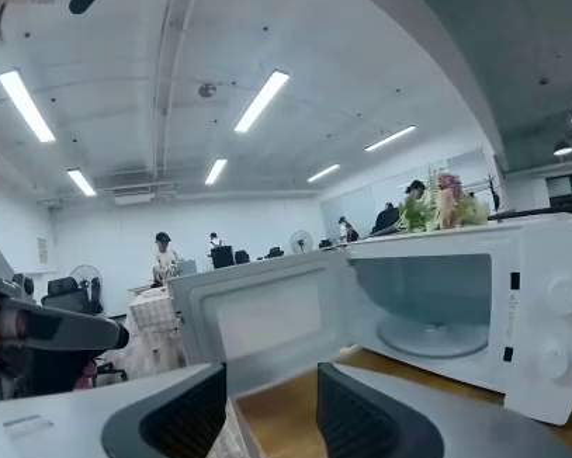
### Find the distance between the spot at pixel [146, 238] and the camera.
Estimated at 453.3 centimeters.

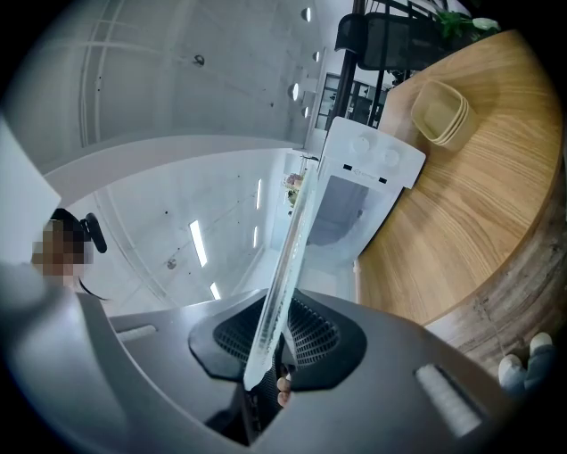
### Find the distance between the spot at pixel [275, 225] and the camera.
Estimated at 618.6 centimeters.

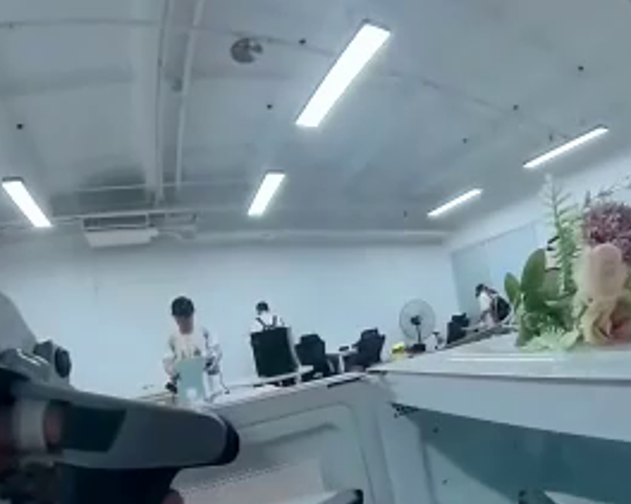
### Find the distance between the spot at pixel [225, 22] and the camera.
Estimated at 281.5 centimeters.

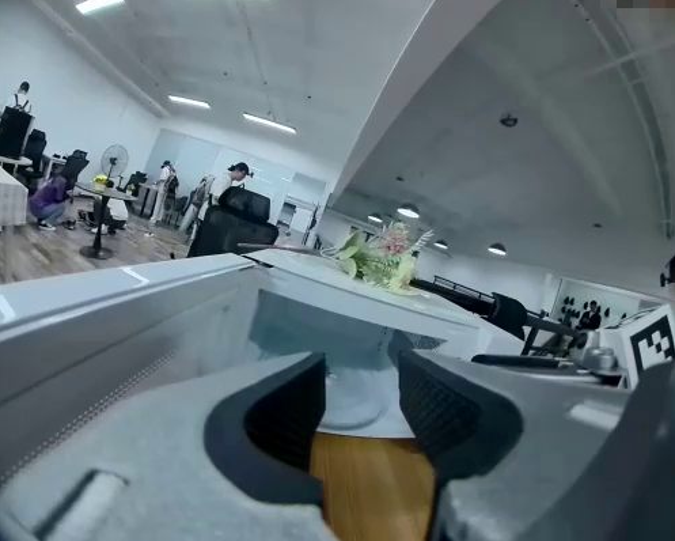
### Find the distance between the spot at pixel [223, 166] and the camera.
Estimated at 431.1 centimeters.

